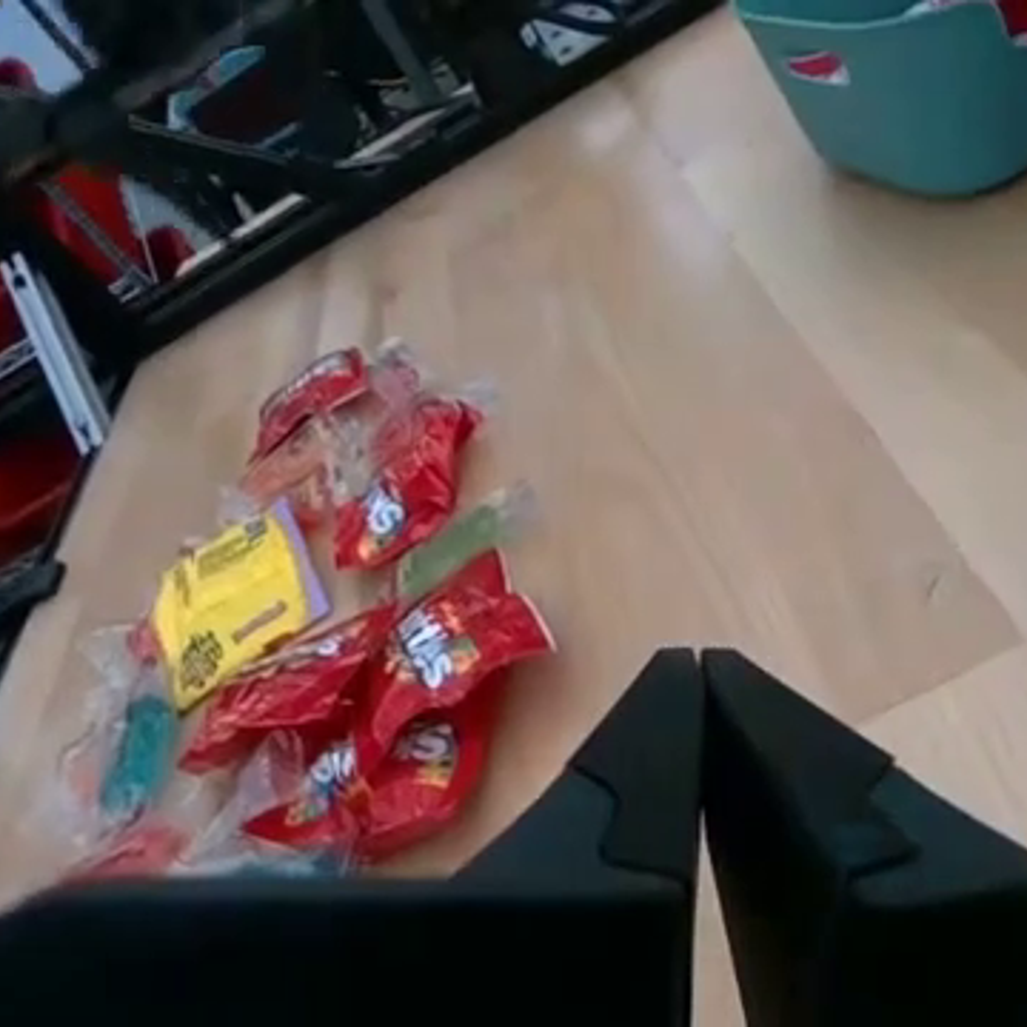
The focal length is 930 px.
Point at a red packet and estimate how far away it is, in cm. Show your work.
Pixel: (472, 629)
Opposite edges: (370, 690), (524, 597)
Apparent span = √((524 - 370)² + (690 - 597)²) = 180 px
Physical span ≈ 5.8 cm
Depth = focal length · physical span / apparent span = 930 · 5.8 / 180 = 30.0 cm
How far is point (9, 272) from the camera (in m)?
0.642
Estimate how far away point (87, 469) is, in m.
0.611
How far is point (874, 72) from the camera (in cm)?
32.1
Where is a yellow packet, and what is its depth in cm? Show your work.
Pixel: (243, 597)
Opposite edges: (161, 646), (307, 558)
Apparent span = √((307 - 161)² + (646 - 558)²) = 170 px
Physical span ≈ 7.3 cm
Depth = focal length · physical span / apparent span = 930 · 7.3 / 170 = 39.9 cm
